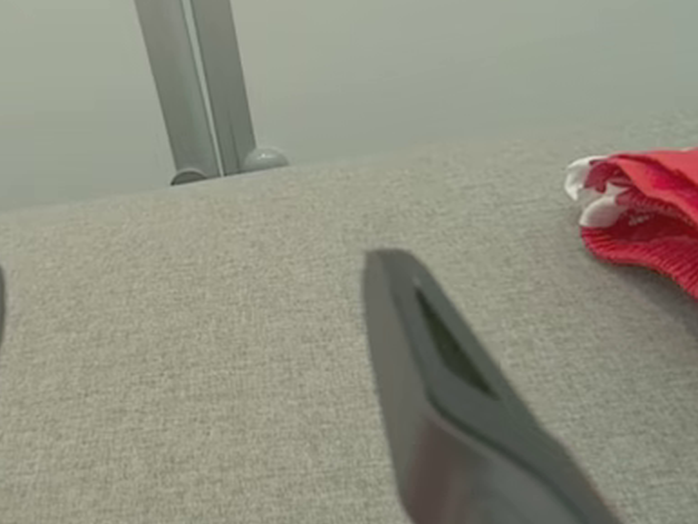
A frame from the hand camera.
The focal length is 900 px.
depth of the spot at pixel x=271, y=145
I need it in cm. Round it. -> 77 centimetres
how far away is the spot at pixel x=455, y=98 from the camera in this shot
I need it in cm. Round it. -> 75 centimetres
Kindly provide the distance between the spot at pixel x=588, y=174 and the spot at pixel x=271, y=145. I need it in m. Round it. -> 0.44 metres
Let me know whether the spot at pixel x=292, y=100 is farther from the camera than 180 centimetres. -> Nope
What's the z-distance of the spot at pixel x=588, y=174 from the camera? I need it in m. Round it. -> 0.35 metres
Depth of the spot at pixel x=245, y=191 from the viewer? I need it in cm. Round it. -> 44 centimetres
